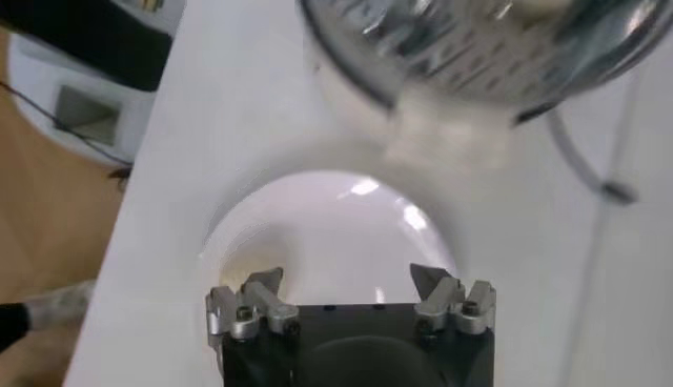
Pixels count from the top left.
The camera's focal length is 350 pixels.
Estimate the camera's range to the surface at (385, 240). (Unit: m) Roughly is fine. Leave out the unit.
0.43
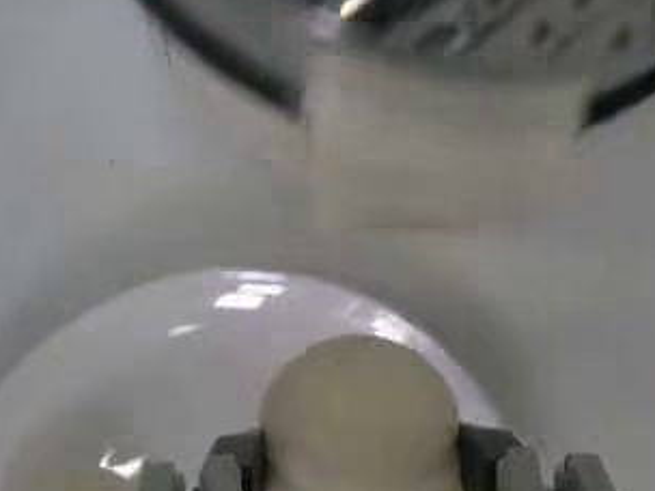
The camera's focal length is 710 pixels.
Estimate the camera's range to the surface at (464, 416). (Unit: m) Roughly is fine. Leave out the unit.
0.38
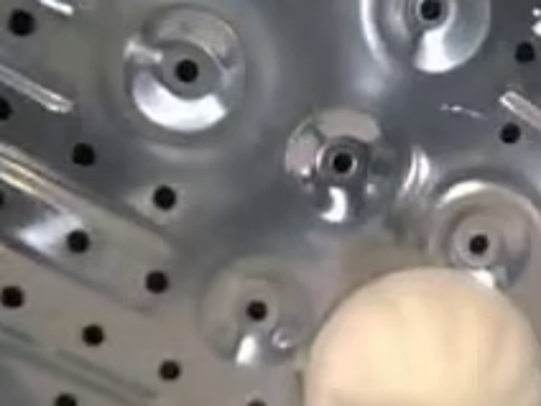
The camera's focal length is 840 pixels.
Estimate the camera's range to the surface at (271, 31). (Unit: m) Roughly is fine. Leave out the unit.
0.24
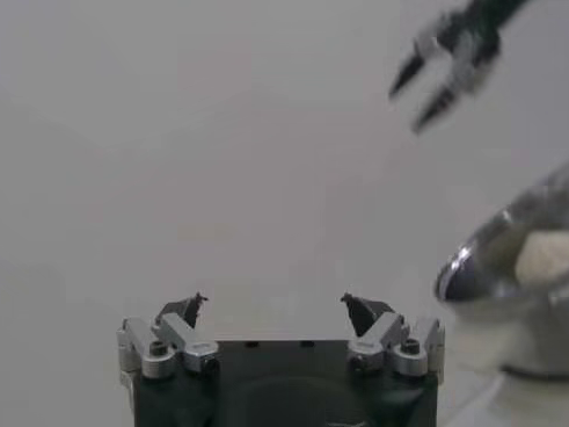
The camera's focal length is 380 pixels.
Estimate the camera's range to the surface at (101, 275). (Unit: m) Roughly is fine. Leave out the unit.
0.61
